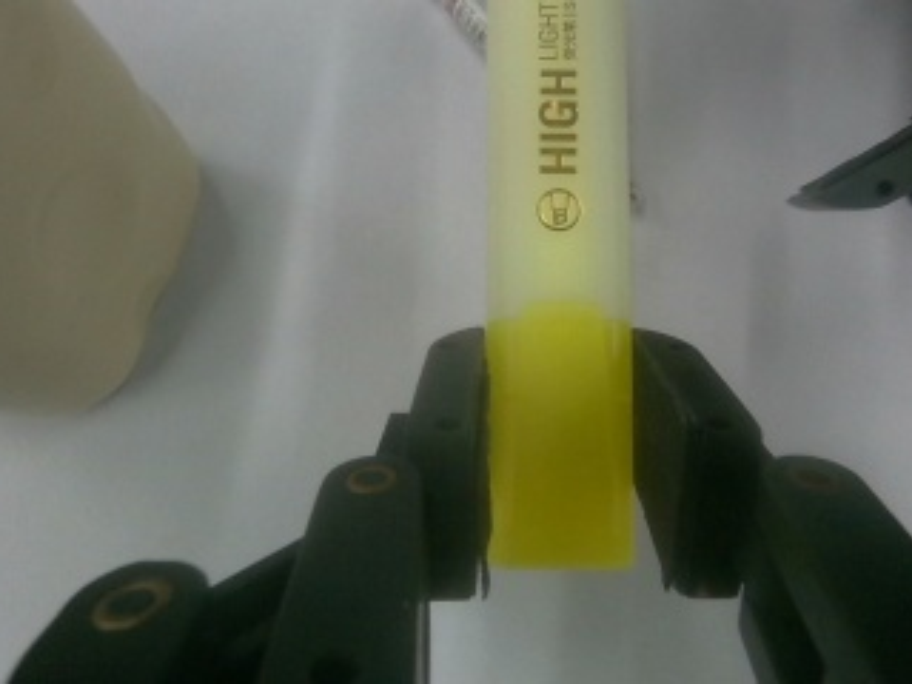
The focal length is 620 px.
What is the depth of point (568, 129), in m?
0.09
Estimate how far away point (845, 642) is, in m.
0.05
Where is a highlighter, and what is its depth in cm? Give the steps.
Location: (560, 337)
Edges: (488, 285), (628, 285)
Apparent size = 628 - 488 = 140 px
Physical size ≈ 1.9 cm
Distance from the camera = focal length * physical size / apparent size = 620 * 1.9 / 140 = 8.4 cm
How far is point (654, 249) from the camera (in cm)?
17.6
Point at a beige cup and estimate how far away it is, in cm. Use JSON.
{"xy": [47, 166], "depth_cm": 10.6}
